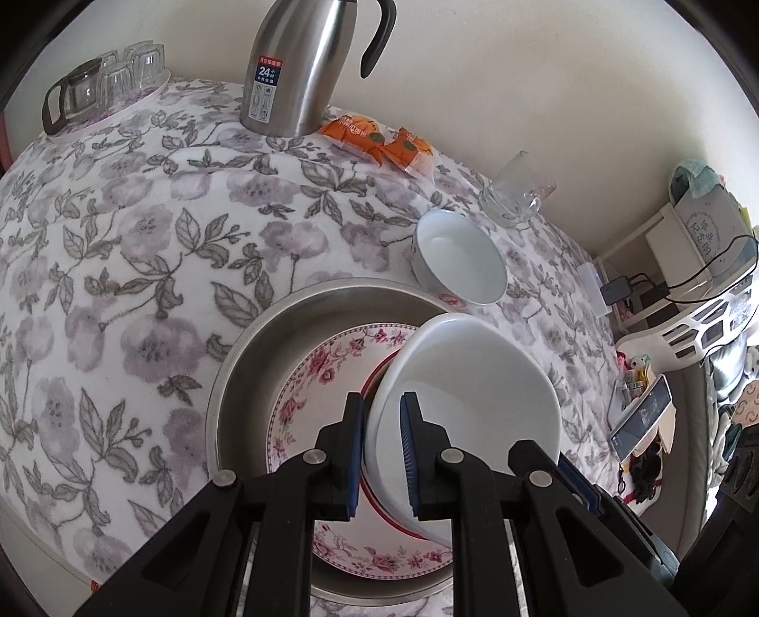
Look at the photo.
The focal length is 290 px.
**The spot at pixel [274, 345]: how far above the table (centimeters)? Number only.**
4.2

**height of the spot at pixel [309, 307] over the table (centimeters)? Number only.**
4.6

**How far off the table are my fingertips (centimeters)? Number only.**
10.1

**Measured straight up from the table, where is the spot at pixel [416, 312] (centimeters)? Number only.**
4.5

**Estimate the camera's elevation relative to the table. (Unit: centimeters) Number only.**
22.5

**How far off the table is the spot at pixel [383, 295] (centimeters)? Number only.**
4.7

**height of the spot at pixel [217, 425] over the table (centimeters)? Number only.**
5.4

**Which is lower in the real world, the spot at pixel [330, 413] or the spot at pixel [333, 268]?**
spot at pixel [333, 268]

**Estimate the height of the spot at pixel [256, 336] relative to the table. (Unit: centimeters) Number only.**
5.1

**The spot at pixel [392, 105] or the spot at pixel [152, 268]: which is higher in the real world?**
spot at pixel [392, 105]

